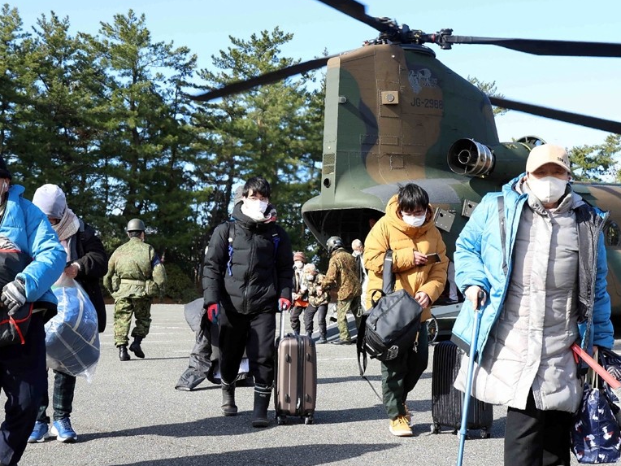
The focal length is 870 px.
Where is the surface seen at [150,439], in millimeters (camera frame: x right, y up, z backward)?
(-1148, -1484, -6355)

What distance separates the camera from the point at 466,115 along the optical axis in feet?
43.7

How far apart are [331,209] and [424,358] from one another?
626 centimetres

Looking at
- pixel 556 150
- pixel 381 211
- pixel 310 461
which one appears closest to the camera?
pixel 556 150

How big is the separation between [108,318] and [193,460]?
16214 millimetres

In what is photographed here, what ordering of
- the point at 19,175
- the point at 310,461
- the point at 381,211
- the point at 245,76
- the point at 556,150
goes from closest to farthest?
the point at 556,150
the point at 310,461
the point at 381,211
the point at 19,175
the point at 245,76

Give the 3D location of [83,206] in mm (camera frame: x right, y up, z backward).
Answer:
(-10265, 1183, -39733)

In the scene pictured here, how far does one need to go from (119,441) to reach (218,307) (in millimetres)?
1415

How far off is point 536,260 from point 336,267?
8979 mm

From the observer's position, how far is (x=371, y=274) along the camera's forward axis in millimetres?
6849

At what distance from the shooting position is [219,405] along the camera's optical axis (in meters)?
7.98

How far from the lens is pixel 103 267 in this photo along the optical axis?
664cm

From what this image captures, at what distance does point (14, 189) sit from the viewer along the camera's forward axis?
5.16 meters

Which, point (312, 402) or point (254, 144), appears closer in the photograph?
point (312, 402)

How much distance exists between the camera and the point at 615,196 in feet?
50.4

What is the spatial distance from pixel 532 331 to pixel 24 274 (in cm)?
266

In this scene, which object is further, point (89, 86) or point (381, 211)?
point (89, 86)

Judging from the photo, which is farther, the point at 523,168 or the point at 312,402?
the point at 523,168

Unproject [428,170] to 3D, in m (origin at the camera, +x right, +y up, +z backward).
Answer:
(1.78, 0.94, -13.07)

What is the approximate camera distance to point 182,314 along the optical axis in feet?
78.5

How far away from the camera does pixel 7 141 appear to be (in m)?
38.7

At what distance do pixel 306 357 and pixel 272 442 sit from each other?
1.03 m

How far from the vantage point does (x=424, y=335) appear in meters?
6.92
